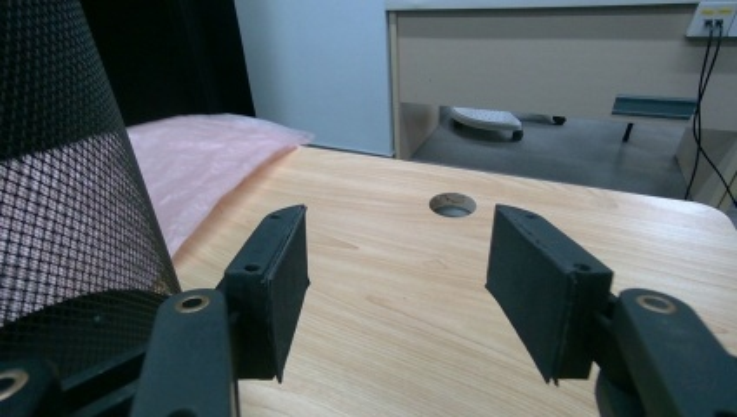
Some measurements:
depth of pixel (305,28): 156.9 cm
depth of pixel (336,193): 44.5 cm
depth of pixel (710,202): 127.4 cm
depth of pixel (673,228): 35.3 cm
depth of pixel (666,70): 111.7 cm
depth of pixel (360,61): 153.7 cm
